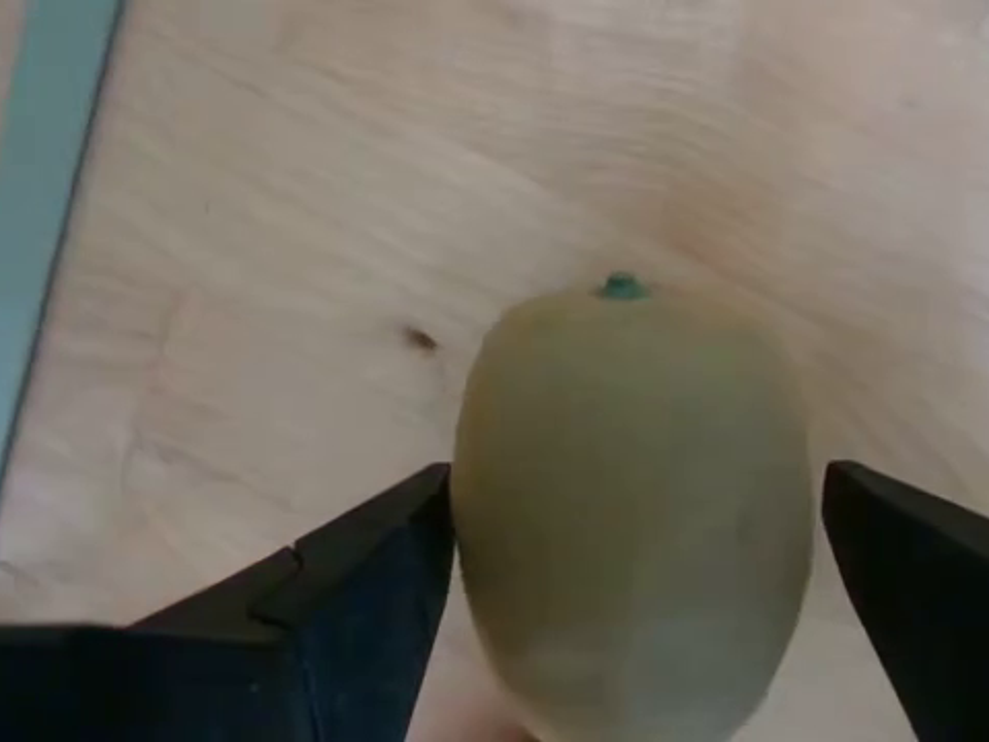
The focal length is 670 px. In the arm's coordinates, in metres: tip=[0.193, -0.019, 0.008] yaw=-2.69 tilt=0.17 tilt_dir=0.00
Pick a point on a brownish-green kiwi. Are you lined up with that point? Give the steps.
Brownish-green kiwi: at (633, 501)
Where the gripper would land: (637, 487)
Gap right in the image ≈ 0.001 m
Gap up in the image ≈ 0.009 m (as if seen from straight overhead; perspective puts the point's pixel below the landing spot)
Image right, in the arm's axes = (cos(yaw), sin(yaw)) = (cos(-2.69), sin(-2.69)) = (-0.900, -0.436)
Image up, in the arm's axes = (-sin(yaw), cos(yaw)) = (0.436, -0.900)
Move = gap right × image right + gap up × image up = 0.001 × (-0.900, -0.436) + 0.009 × (0.436, -0.900) = (0.003, -0.009) m
New position = tip + move = (0.193, -0.019) + (0.003, -0.009) = (0.196, -0.028) m
Length of the move = √(0.003² + (-0.009)²) = 0.009 m
Lined up (within 0.02 m)? 0.009 < 0.02, so yes
